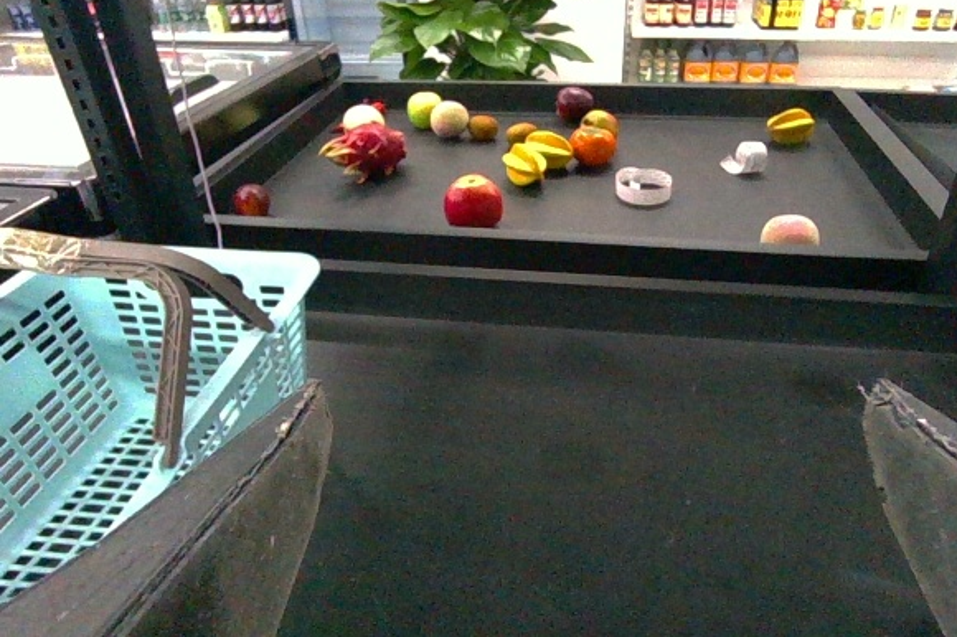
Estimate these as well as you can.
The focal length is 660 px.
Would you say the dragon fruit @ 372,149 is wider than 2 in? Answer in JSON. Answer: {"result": true}
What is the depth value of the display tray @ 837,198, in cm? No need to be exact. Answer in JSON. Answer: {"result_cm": 116}
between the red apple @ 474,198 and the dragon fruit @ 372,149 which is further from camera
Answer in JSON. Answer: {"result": "dragon fruit"}
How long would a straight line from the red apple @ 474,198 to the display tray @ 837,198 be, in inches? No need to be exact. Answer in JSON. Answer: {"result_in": 25}
